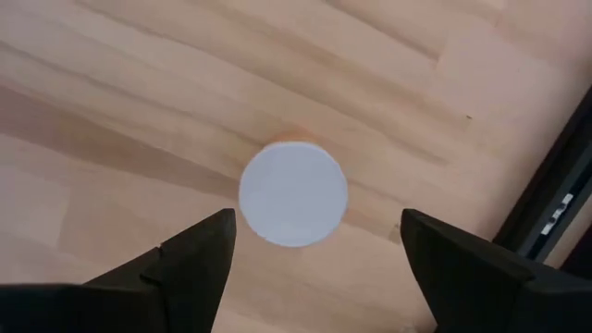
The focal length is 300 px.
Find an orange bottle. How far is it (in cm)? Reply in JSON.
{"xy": [293, 192], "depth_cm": 12.5}
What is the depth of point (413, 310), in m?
0.216
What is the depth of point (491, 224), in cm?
20.2
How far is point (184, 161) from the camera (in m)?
0.189
